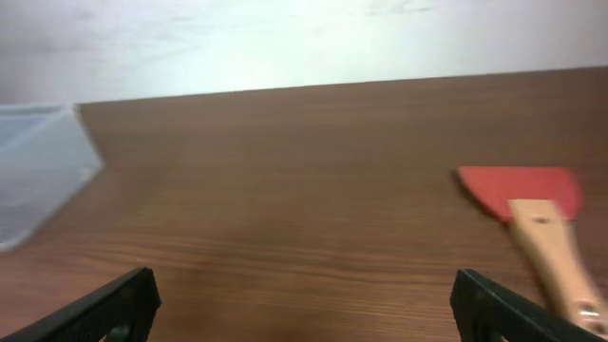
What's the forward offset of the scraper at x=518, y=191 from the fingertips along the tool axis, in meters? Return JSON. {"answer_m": 0.179}
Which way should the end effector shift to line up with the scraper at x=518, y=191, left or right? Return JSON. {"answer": "right"}
